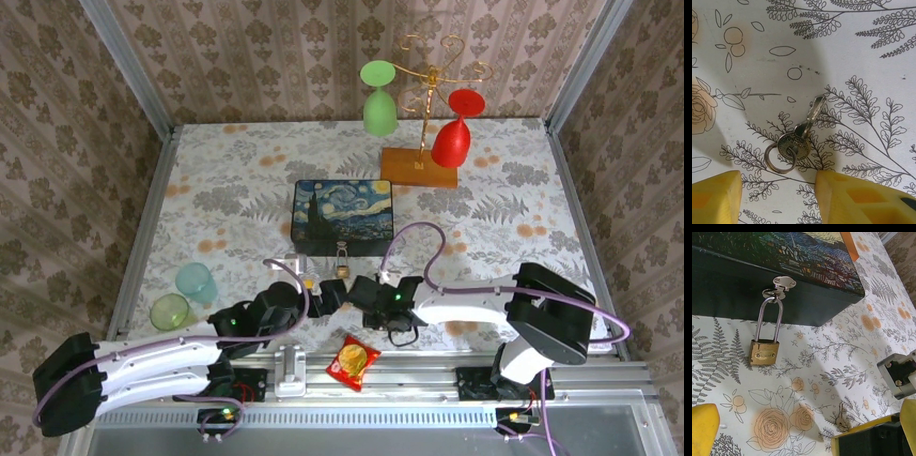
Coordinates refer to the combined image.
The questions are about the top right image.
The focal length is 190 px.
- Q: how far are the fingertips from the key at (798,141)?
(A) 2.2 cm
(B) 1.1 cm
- A
